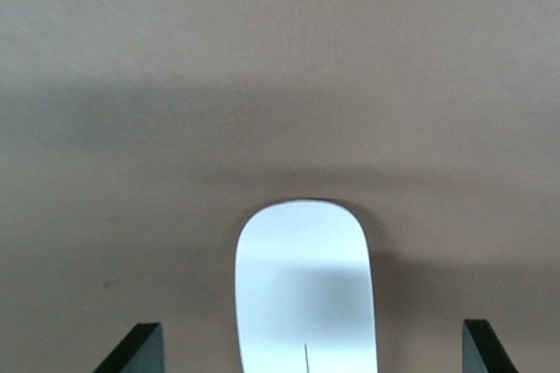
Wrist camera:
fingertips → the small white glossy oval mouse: 3 inches
